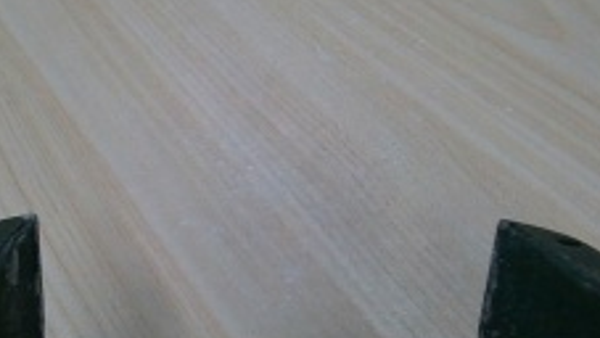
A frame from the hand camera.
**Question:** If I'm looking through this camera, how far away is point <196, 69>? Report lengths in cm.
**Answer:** ~17.1 centimeters

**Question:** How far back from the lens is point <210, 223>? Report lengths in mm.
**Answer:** ~143 millimeters

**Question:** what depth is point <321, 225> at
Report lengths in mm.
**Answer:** ~145 millimeters

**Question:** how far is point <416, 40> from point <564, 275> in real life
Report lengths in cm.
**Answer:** ~11.3 centimeters

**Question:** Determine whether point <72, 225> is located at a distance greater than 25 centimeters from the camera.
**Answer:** no

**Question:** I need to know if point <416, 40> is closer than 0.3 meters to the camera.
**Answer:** yes

